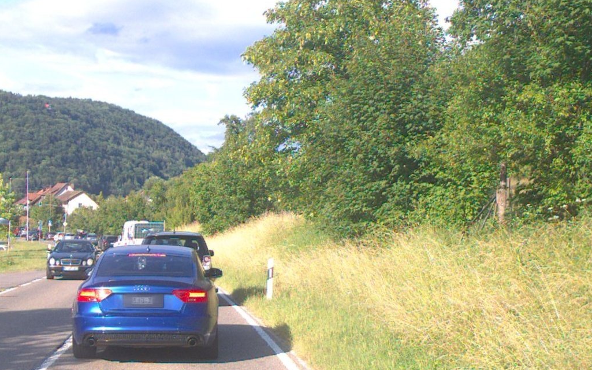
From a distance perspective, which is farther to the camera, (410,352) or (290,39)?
(290,39)

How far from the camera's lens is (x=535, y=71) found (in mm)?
17352

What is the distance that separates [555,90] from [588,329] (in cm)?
951

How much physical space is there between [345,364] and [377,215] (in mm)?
18821

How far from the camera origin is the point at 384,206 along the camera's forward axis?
29.3 metres

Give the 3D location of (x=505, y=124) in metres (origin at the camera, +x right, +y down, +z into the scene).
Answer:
(3.60, -0.99, 16.35)

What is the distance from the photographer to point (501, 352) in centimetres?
965

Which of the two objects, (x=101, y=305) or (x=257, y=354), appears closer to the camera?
(x=101, y=305)

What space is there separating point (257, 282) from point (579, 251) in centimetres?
1308

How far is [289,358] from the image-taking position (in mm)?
11916

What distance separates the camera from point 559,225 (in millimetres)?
16170

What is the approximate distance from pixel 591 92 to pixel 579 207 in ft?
7.55

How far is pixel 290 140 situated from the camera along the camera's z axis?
35448 millimetres

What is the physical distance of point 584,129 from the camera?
16.7m

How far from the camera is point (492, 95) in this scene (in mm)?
17617

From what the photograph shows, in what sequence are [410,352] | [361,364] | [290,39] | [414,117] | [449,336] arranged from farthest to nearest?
[290,39] > [414,117] > [449,336] > [410,352] > [361,364]

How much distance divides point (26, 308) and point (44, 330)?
168 inches

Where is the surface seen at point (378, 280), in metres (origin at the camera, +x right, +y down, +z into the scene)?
(1.48, 1.65, 16.89)

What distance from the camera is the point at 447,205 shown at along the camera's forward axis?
27.4 metres

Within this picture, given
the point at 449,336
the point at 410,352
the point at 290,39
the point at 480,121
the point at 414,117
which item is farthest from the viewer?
the point at 290,39

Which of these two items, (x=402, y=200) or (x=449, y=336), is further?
(x=402, y=200)

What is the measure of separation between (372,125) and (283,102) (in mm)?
7381

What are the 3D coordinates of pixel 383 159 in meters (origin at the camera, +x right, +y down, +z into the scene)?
(2.77, -0.75, 29.70)
